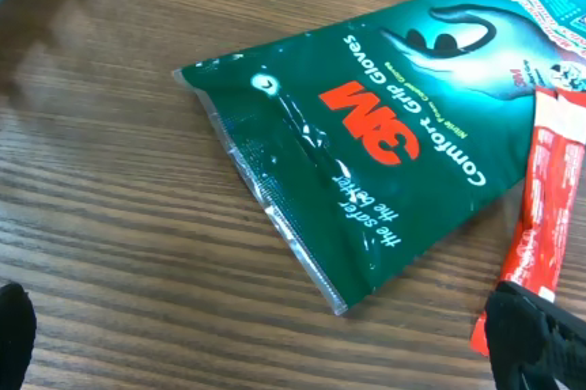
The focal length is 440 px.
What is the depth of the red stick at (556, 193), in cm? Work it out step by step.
Physical size ≈ 2.6 cm
Edges: (525, 187), (574, 198)
Size in pixels = √((574 − 525)² + (198 − 187)²) = 50 px
Distance from the camera = focal length × physical size / size in pixels = 440 × 2.6 / 50 = 22.9 cm
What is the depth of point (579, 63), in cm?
26.6
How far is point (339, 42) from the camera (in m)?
0.26
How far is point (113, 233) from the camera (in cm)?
18.6
